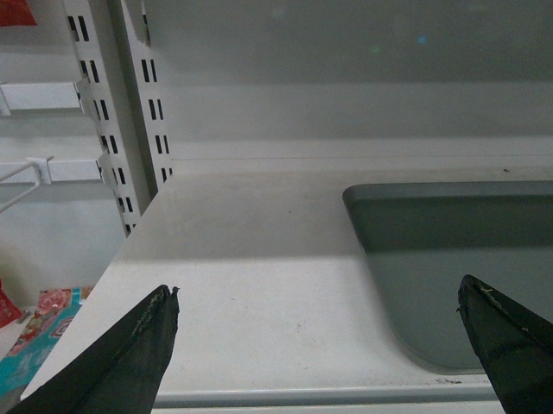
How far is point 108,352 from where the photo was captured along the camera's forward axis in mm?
71

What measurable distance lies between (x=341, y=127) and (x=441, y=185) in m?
0.16

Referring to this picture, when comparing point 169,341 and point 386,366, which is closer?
point 169,341

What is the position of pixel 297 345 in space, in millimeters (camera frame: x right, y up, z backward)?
(11, -96, -250)

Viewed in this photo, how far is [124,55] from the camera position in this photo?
465mm

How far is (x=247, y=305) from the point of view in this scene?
11.30 inches

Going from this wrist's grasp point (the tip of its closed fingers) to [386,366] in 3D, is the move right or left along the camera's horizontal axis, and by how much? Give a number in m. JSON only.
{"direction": "right", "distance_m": 0.062}

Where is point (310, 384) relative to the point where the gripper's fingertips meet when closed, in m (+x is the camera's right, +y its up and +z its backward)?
(0.010, -0.089, -0.123)

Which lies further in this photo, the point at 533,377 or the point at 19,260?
the point at 19,260

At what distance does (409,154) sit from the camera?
520 millimetres

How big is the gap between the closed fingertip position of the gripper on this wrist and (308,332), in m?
0.17

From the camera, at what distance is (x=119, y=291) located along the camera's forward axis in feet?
1.01

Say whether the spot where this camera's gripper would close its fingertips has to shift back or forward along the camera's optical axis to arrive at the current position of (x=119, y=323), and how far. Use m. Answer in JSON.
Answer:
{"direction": "back", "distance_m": 0.020}

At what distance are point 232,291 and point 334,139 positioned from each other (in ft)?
0.97

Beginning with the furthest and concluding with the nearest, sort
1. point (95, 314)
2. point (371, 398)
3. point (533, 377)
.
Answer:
point (95, 314) > point (371, 398) > point (533, 377)

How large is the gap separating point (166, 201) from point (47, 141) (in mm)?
200

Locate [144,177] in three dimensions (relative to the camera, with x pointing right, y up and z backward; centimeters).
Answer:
(-21.8, 5.7, -55.4)

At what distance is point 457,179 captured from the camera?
49.8cm

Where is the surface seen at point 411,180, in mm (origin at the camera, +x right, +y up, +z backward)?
(185, 46, -495)

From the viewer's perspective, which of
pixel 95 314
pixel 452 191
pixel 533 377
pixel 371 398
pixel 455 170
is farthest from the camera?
pixel 455 170

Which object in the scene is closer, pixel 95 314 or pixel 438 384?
pixel 438 384

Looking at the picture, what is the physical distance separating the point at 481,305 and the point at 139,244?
347 mm

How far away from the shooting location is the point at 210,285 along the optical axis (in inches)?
12.23

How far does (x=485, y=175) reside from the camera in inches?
20.06

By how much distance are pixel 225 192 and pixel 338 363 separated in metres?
0.29

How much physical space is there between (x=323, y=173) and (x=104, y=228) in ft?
1.20

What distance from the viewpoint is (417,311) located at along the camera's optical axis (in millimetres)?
269
